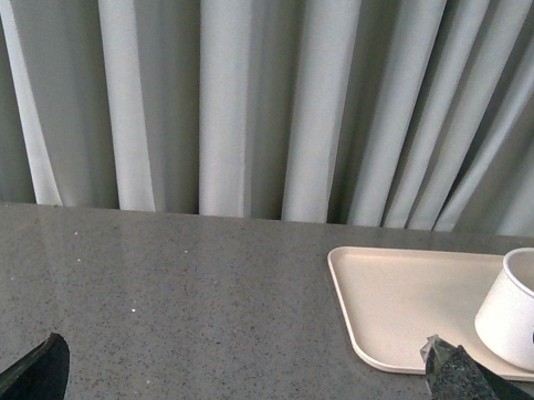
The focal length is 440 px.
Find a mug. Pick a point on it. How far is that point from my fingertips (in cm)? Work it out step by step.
Where the fingertips would meet: pixel (242, 351), depth ≈ 10.2 cm
Mug: pixel (525, 312), depth ≈ 39.5 cm
Forward = object depth - fingertip depth = 39.5 - 10.2 = 29.3 cm
Right of the fingertips ≈ 28.3 cm
Down from the fingertips ≈ 2.7 cm
Distance = √(forward² + right² + down²) = √(29.3² + 28.3² + 2.7²) = 40.8 cm
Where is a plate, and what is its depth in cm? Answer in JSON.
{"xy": [398, 307], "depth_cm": 50.2}
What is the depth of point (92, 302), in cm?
50.0
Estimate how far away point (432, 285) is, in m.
0.54
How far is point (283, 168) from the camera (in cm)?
67.5
